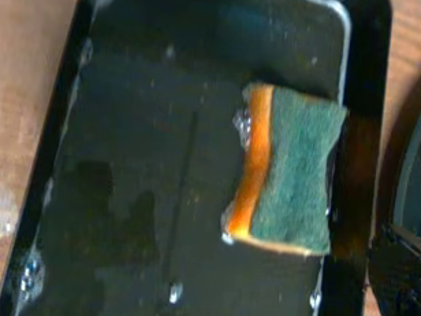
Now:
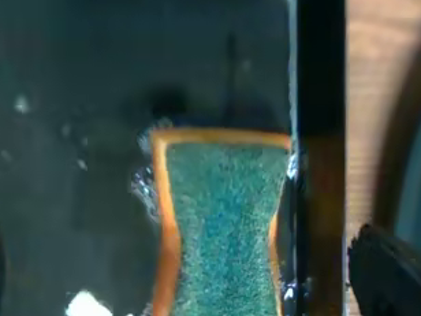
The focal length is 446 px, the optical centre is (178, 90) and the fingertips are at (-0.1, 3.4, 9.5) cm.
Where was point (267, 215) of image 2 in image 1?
[328, 145]
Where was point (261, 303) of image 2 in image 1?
[318, 201]
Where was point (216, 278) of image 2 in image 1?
[288, 185]
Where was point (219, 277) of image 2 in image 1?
[290, 184]
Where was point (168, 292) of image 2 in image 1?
[256, 185]
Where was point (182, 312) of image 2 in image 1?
[269, 197]
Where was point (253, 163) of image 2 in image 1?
[323, 112]
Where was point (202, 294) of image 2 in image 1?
[281, 190]
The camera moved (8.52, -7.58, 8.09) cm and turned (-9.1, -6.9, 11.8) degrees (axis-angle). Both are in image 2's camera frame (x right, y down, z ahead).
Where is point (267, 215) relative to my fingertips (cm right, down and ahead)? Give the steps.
In image 1: (328, 145)
Lens distortion: small
With the camera's turn undone = (328, 145) rotated by (9.1, 6.9, -11.8) degrees = (391, 36)
Parallax in y = 36 - 215 = -179 px
Pixels from centre = 36 - 90 = -54 px
Depth = (focal length * move down - pixels from centre * move ahead) / parallax = (446 * (-7.58) - (-54) * 8.09) / (-179) = (-3380.68 - (-436.86)) / (-179) = -2943.82 / (-179) = 16.4 cm
Right of the camera = (x - centre x) * depth / focal length = (267 - 178) * 16.4 / 446 = 3.3 cm
Down from the camera = (y - centre y) * depth / focal length = (215 - 90) * 16.4 / 446 = 4.6 cm
From the fingertips = (right, down, depth) - fingertips = (3.3, 4.6, 16.4) - (-0.1, 3.4, 9.5) = (3.4, 1.2, 6.9) cm
Is that point where the fingertips would close? no
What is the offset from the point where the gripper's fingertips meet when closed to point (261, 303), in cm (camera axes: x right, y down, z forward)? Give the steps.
In image 1: (318, 201)
Lens distortion: small
With the camera's turn undone = (318, 201) rotated by (9.1, 6.9, -11.8) degrees = (389, 95)
Parallax in y = 95 - 303 = -208 px
Pixels from centre = 95 - 90 = 5 px
Depth = (focal length * move down - pixels from centre * move ahead) / parallax = (446 * (-7.58) - 5 * 8.09) / (-208) = (-3380.68 - 40.45) / (-208) = -3421.13 / (-208) = 16.4 cm
Right of the camera = (x - centre x) * depth / focal length = (261 - 178) * 16.4 / 446 = 3.1 cm
Down from the camera = (y - centre y) * depth / focal length = (303 - 90) * 16.4 / 446 = 7.8 cm
From the fingertips = (right, down, depth) - fingertips = (3.1, 7.8, 16.4) - (-0.1, 3.4, 9.5) = (3.2, 4.4, 6.9) cm
Is that point where the fingertips would close? no
